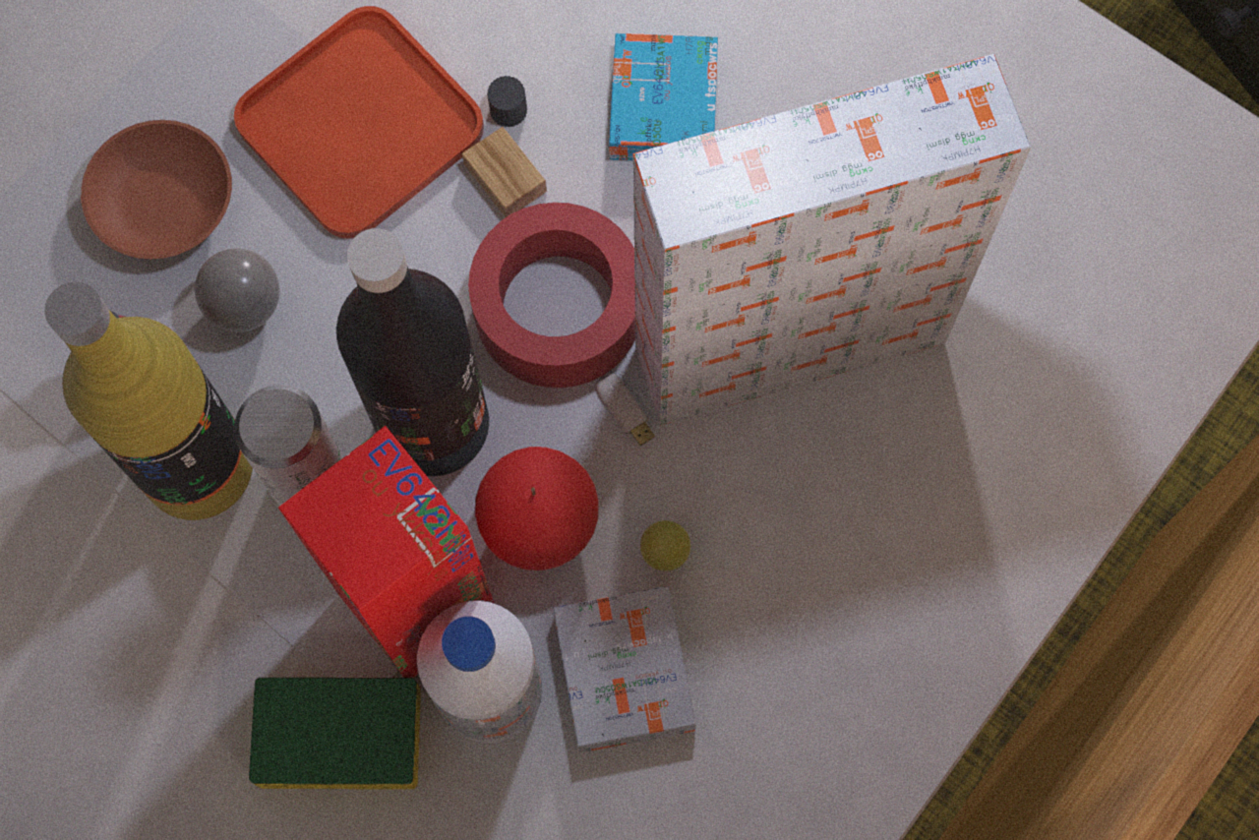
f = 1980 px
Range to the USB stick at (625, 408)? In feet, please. 4.4 ft, roughly.
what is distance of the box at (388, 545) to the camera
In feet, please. Maybe 3.5 ft.
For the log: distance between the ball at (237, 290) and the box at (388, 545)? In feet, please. Roughly 1.0 ft.
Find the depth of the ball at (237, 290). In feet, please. Maybe 4.3 ft.
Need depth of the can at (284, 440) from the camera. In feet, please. The depth is 3.9 ft.
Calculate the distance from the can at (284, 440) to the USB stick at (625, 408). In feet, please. Somewhere around 0.8 ft.
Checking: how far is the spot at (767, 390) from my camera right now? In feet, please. That's 4.4 ft.
